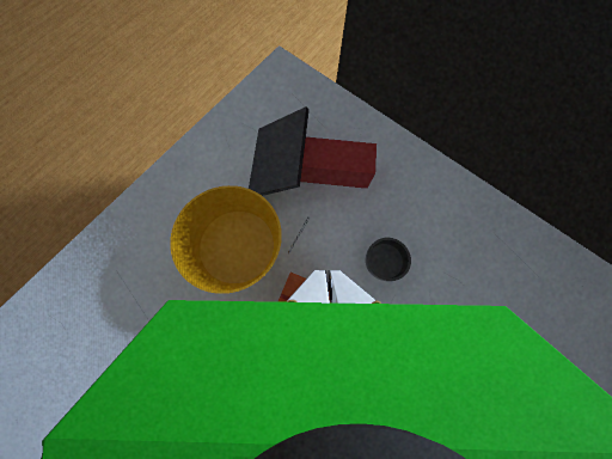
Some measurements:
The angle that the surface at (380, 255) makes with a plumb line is 90 degrees.
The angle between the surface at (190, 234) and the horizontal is 77 degrees.
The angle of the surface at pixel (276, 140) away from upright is 51 degrees.
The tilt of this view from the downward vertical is 15 degrees.
